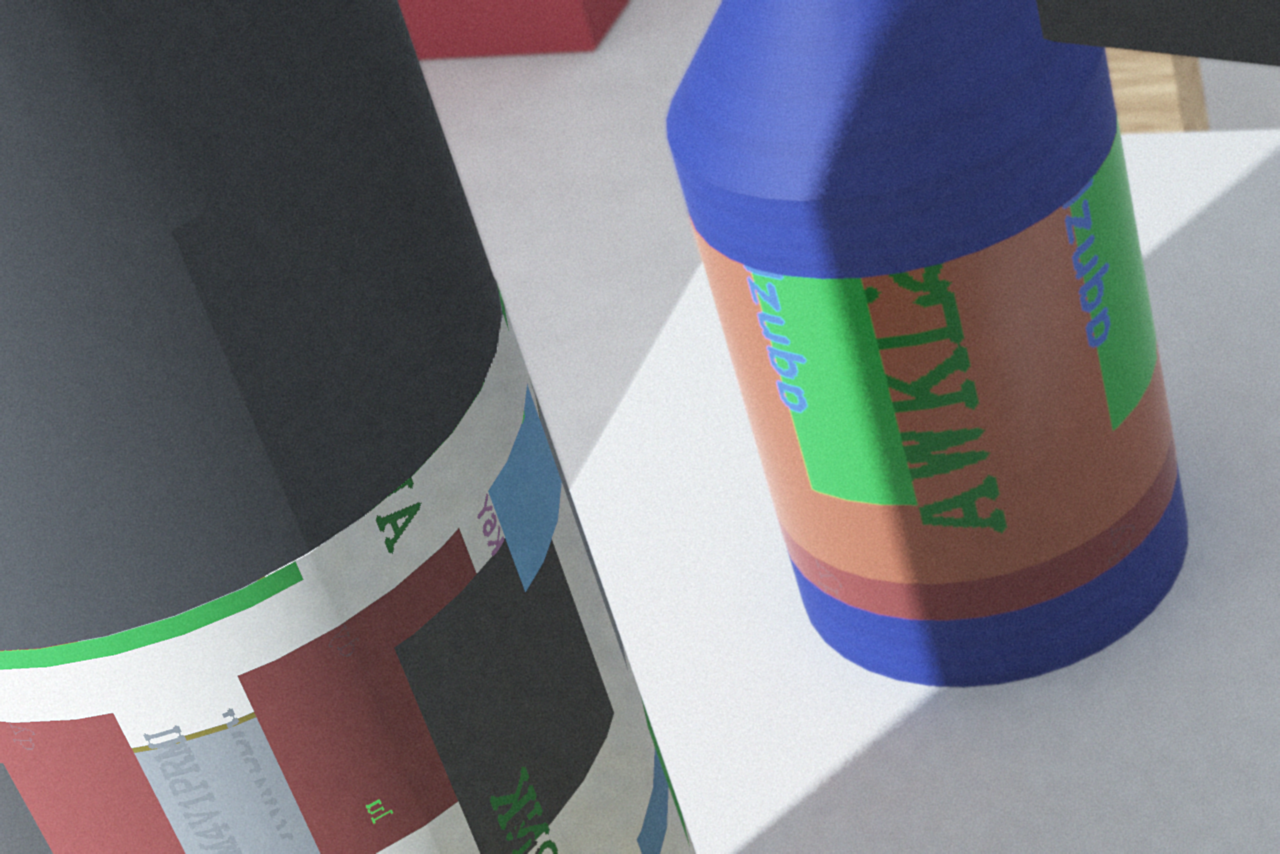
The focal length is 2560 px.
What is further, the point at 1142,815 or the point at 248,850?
the point at 1142,815

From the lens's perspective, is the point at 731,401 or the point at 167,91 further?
the point at 731,401

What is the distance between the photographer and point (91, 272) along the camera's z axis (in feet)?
0.704

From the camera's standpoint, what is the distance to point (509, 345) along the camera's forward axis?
26.2 cm

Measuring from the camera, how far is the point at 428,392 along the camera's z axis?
24.3cm

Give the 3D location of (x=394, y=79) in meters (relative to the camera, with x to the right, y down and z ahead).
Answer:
(-0.023, -0.032, 0.237)

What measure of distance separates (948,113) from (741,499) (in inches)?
5.09

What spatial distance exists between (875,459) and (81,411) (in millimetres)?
194

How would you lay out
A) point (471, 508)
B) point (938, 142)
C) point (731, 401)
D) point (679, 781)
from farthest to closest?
1. point (731, 401)
2. point (679, 781)
3. point (938, 142)
4. point (471, 508)

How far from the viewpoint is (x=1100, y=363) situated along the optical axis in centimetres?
39.4

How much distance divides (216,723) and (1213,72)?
173.4cm

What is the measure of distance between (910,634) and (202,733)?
0.195 meters

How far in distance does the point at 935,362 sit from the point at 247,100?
180mm

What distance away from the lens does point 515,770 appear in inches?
10.35

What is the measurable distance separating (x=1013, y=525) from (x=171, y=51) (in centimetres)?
21.4

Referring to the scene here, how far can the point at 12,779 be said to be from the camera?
0.249m

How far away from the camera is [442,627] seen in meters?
0.250

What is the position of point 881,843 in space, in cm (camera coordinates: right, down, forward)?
(3.8, 6.5, 39.8)

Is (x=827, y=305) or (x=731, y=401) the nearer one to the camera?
(x=827, y=305)

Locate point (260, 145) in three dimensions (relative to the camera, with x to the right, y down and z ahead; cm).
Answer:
(-3.3, -2.4, 22.1)

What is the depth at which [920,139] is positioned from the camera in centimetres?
36.5

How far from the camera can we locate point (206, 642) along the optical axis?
9.31 inches

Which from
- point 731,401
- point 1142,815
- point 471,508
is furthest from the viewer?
point 731,401
